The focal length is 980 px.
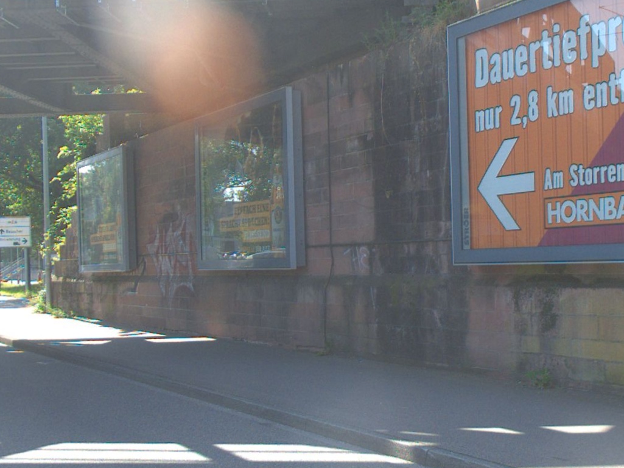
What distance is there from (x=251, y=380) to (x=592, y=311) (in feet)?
16.2

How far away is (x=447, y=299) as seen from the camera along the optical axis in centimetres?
1259

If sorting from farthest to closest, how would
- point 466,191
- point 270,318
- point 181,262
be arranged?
point 181,262 > point 270,318 > point 466,191

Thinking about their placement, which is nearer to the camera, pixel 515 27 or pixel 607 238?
pixel 607 238

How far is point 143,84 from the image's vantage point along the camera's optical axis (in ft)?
66.9

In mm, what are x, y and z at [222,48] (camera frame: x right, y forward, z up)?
(-1668, 18506, 3288)

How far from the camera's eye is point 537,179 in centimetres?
1080

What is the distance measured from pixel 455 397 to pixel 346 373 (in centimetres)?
280

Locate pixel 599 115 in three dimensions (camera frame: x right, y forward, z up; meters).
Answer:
(2.95, 9.99, 1.16)

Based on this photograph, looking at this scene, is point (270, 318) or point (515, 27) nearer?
point (515, 27)

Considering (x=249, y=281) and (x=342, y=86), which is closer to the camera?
(x=342, y=86)

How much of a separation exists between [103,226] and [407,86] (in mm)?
13342

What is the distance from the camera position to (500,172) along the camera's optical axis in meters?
11.3

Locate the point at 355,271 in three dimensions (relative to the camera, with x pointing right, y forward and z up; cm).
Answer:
(66, 1486, -53)

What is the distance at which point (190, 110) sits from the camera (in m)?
23.3

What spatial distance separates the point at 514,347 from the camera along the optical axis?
11445 mm

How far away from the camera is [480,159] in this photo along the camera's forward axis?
11.7 m

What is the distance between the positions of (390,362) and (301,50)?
6872 mm

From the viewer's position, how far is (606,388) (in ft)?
33.2

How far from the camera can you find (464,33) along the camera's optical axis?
11738mm

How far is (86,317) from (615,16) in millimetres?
19998

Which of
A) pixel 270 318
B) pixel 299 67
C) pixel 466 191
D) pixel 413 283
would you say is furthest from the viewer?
pixel 299 67

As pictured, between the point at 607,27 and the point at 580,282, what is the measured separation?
2606 mm
